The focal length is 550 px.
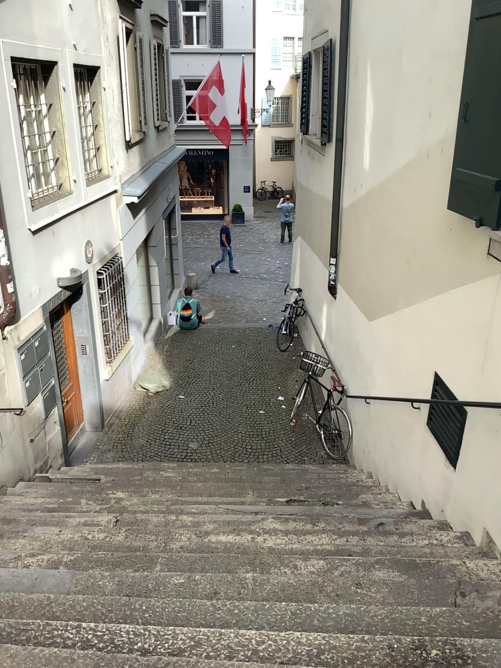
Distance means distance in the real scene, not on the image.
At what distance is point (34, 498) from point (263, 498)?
1.89 metres

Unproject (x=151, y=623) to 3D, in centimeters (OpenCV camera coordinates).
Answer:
(-37, 112, 210)

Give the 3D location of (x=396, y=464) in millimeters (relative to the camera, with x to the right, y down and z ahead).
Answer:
(1278, 1196, 4816)

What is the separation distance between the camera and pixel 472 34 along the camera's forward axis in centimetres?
309

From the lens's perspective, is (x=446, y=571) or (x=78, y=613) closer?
(x=78, y=613)

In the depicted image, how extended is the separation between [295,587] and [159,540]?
3.71 feet

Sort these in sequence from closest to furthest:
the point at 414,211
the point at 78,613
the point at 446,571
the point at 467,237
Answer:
the point at 78,613, the point at 446,571, the point at 467,237, the point at 414,211

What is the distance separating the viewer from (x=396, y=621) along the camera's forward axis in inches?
85.3

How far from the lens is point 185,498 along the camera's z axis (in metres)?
4.60

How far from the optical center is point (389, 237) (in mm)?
4715

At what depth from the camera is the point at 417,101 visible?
4023mm

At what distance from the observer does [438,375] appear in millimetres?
3973

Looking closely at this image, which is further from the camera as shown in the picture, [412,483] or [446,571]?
[412,483]

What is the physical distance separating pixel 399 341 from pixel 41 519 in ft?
10.2

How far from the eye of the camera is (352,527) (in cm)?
366

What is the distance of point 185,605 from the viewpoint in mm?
2270

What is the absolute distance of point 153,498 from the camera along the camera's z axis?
15.0 ft

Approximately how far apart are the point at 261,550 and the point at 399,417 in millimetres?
2102

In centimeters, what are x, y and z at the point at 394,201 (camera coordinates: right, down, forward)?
(118, -103, 454)

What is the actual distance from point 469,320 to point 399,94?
1.84 metres

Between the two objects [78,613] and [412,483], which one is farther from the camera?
[412,483]

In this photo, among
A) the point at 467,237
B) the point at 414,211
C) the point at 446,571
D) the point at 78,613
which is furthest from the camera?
the point at 414,211

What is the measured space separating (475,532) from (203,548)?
1.65 metres
